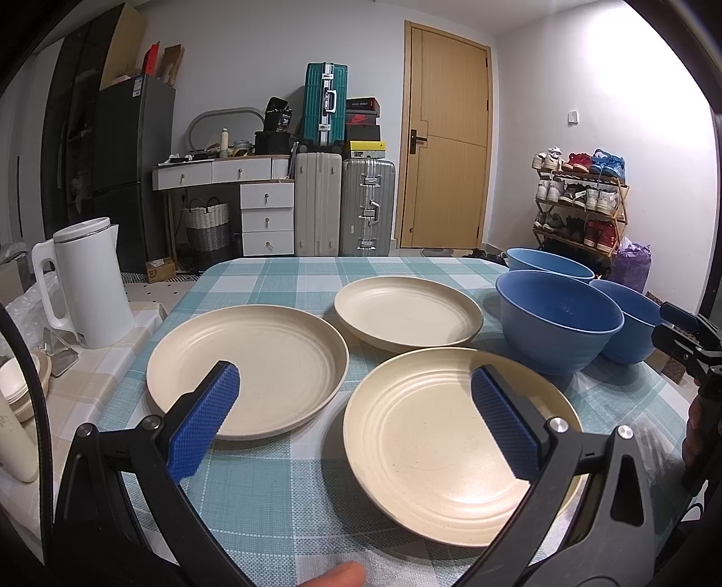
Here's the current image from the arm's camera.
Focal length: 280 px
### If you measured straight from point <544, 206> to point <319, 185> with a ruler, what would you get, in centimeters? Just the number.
227.9

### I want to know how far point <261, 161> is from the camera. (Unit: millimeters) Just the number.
2061

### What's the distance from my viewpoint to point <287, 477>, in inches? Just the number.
7.5

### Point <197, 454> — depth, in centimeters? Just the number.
6.8

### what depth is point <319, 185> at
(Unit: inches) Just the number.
88.5

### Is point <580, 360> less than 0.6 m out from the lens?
yes

